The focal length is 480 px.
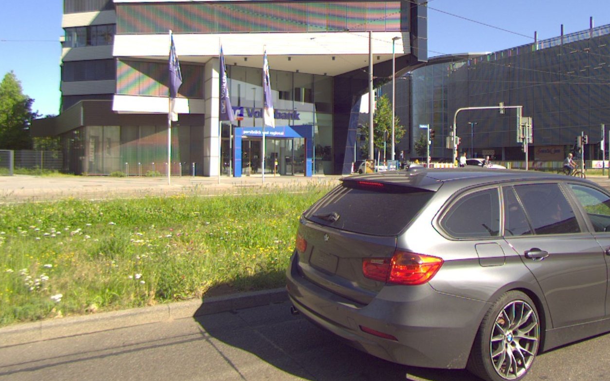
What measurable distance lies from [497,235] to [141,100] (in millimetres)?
34076

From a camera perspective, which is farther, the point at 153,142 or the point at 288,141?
the point at 288,141

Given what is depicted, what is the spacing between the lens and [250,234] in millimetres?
7201

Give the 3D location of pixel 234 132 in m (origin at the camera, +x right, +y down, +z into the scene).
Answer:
(-5.09, -4.07, 34.70)

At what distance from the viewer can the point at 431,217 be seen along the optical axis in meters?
3.43

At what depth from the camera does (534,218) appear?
3.77 meters

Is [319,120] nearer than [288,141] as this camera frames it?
Yes

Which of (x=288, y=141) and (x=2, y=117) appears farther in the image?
(x=2, y=117)

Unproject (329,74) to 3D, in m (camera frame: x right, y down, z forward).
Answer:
(2.15, -9.71, 41.27)

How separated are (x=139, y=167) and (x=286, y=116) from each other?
12.2 meters

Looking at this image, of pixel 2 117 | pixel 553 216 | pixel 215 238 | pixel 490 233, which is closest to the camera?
pixel 553 216

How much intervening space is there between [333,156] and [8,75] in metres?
58.4

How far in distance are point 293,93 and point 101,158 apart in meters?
17.4

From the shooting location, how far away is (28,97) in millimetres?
74773

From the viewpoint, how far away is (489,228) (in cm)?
396

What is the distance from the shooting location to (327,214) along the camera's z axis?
10.5 feet

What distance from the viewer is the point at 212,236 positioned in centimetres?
749

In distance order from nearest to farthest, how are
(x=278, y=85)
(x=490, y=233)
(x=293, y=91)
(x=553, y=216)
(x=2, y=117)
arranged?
(x=553, y=216) < (x=490, y=233) < (x=278, y=85) < (x=293, y=91) < (x=2, y=117)

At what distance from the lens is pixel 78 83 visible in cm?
5334

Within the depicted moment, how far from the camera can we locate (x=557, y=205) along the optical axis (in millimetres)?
3743

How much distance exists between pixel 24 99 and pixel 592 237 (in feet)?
279

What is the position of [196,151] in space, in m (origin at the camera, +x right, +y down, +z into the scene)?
(-8.24, -2.89, 36.81)

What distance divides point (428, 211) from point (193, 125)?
35024 mm
